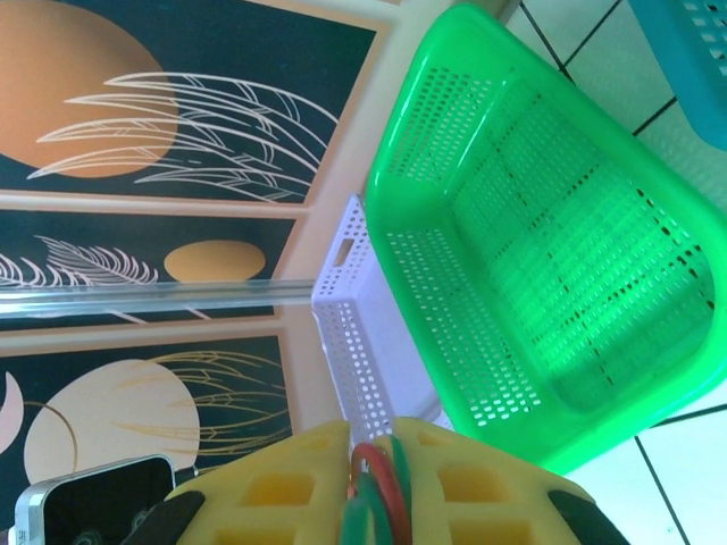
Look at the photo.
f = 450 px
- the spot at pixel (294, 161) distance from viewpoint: 63.4 cm
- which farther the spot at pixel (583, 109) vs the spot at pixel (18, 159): the spot at pixel (18, 159)
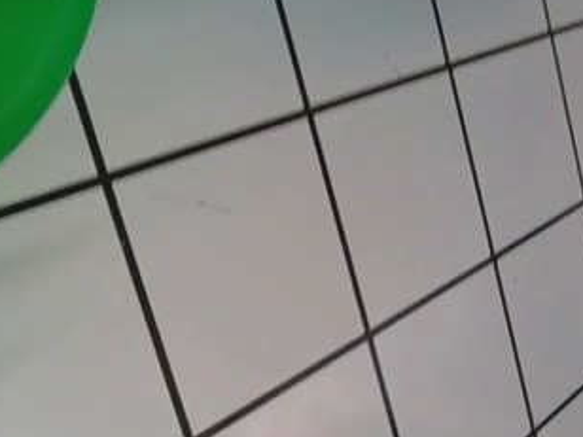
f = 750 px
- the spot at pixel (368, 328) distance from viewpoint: 33.0 cm
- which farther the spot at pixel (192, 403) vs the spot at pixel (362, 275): the spot at pixel (362, 275)
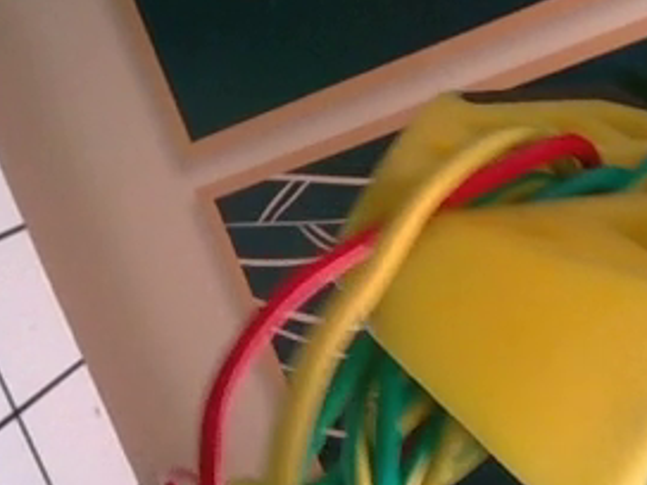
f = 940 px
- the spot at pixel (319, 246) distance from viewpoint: 65.0 cm
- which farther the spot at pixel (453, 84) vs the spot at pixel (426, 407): the spot at pixel (453, 84)
